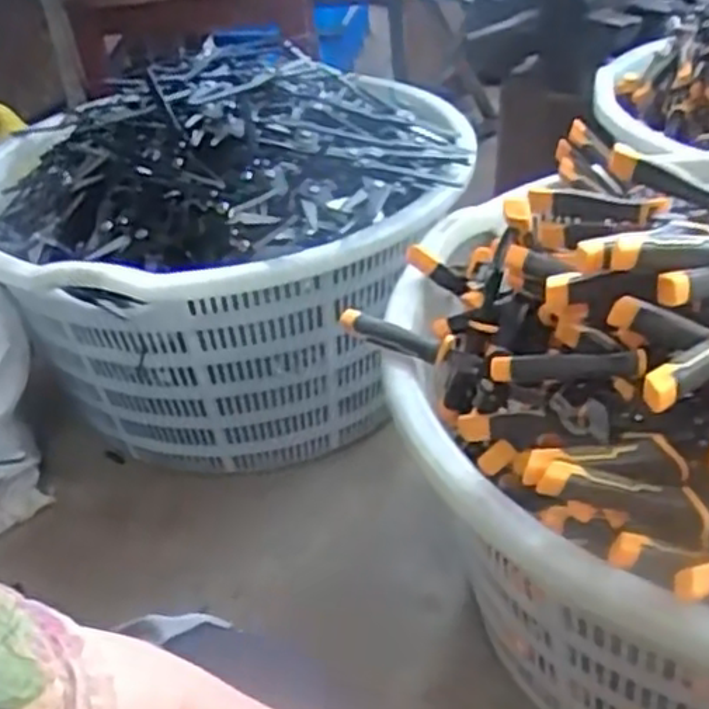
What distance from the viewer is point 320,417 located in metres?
1.052

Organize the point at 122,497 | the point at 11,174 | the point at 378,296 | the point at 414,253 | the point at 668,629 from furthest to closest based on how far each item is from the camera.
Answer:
the point at 11,174 → the point at 122,497 → the point at 378,296 → the point at 414,253 → the point at 668,629

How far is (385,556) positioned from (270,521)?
159mm

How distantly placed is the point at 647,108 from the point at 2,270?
89.1 cm

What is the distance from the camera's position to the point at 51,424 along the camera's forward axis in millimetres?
1118

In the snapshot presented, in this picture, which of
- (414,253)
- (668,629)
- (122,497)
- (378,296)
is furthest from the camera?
(122,497)

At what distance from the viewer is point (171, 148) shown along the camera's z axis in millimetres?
993

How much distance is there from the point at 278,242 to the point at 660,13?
3.013 ft

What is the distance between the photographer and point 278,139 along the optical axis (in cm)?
101.1

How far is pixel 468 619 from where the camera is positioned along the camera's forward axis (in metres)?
0.896

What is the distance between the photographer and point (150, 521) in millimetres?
1069

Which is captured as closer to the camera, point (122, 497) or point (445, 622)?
point (445, 622)

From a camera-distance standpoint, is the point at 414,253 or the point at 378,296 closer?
the point at 414,253

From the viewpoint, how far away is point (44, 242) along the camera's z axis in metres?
0.971

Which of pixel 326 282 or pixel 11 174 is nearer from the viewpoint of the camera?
pixel 326 282

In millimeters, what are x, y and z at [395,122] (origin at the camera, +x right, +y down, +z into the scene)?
(51, -287, 1078)

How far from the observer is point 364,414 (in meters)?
1.083

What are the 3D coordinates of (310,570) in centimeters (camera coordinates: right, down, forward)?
(-5.0, 25.0, 99.9)

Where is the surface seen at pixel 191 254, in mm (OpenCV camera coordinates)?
(-174, -106, 932)

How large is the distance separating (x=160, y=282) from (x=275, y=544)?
0.356 metres

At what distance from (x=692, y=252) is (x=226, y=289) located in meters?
0.472

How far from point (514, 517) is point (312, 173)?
1.799 feet

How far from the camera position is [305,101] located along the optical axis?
1.126 metres
